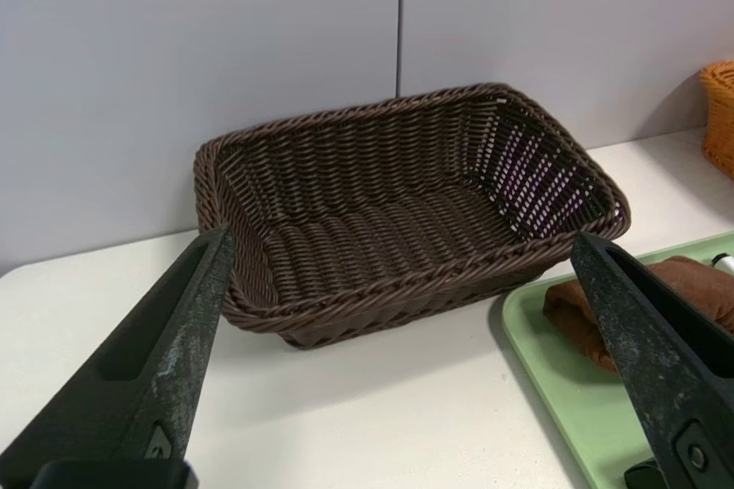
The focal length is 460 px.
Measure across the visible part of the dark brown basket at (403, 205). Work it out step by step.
Real size ≈ 19.1 cm
Opposite edges: (384, 101), (437, 312)
Size in pixels = sqrt((437 - 384)^2 + (312 - 101)^2) = 218 px
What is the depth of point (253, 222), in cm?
41.5
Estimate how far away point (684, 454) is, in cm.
7.9
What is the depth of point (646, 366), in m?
0.09
